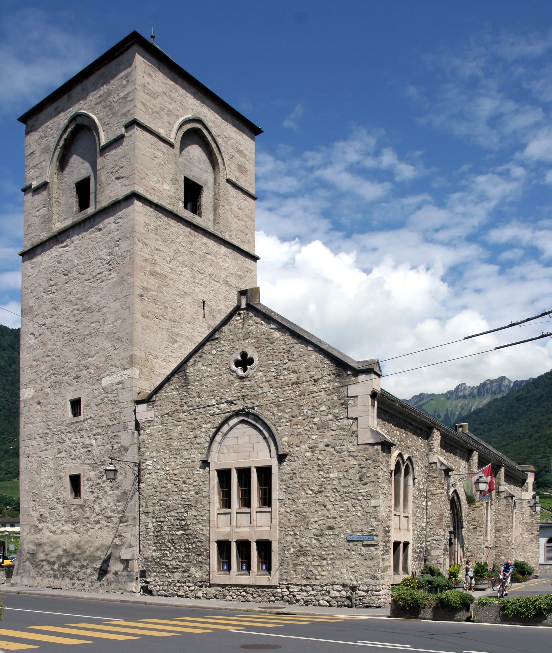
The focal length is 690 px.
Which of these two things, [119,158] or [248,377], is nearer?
[248,377]

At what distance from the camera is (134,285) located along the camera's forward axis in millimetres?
25484

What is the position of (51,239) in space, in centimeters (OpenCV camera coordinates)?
(-955, -371, 2931)

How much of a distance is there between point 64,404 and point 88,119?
12.0m

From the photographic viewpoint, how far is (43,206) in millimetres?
30406

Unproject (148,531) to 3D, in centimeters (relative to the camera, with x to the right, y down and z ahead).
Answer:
(-426, 682, 2300)

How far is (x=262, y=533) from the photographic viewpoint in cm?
2072

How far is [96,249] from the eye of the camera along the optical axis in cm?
2734

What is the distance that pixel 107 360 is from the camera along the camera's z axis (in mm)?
25719

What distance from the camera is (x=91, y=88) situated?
2944cm

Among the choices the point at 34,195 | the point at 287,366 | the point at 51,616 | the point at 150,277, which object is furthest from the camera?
the point at 34,195

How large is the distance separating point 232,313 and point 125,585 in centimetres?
976

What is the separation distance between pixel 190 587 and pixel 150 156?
1620cm

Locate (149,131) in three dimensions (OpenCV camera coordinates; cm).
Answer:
(-505, -780, 2758)

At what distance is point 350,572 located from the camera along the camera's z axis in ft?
61.9

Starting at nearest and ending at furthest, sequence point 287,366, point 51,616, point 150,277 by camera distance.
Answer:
1. point 51,616
2. point 287,366
3. point 150,277

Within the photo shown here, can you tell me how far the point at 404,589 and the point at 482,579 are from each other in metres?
12.7

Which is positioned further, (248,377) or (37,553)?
(37,553)

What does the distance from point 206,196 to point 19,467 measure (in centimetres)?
1385

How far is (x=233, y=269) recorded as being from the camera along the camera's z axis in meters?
30.7

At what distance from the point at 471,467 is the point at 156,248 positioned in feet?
54.3

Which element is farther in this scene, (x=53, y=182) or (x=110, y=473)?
(x=53, y=182)

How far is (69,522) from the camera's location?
25.5 m
